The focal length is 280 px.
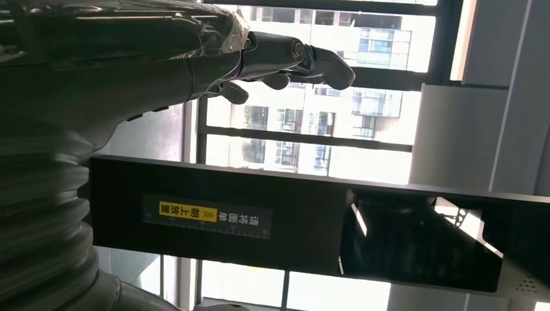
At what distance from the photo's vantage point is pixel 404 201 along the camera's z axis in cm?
38.3

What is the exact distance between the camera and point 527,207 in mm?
364

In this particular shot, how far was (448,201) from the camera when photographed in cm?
37.5

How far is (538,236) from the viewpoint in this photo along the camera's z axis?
14.43 inches

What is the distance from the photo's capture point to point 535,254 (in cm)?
37.0
